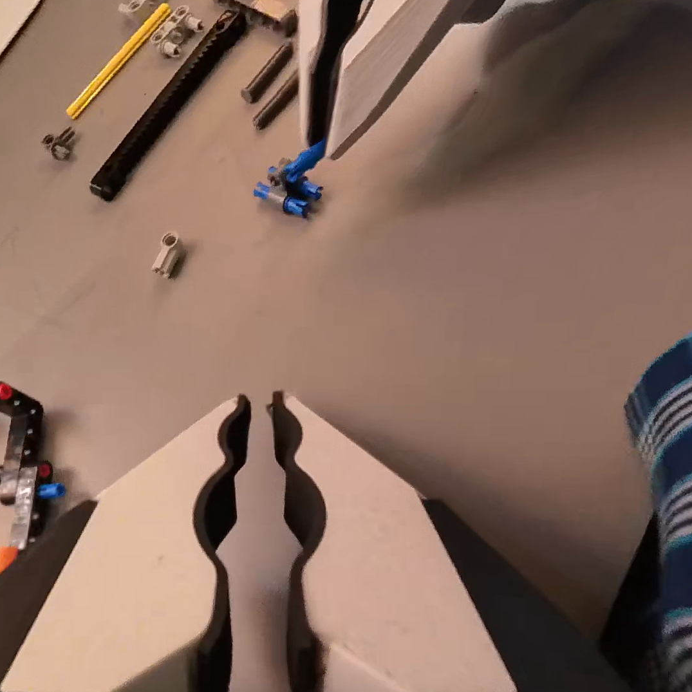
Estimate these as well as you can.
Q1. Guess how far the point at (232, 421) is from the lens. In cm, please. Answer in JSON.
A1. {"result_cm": 11.5}

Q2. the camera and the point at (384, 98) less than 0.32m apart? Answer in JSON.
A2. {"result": true}

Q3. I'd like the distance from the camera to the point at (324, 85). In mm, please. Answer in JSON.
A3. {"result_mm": 173}

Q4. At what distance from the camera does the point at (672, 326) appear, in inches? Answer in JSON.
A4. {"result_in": 6.5}

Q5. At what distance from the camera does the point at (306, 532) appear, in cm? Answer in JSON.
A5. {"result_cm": 9.8}

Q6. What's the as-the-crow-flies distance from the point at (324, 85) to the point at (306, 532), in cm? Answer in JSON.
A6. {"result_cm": 13.4}

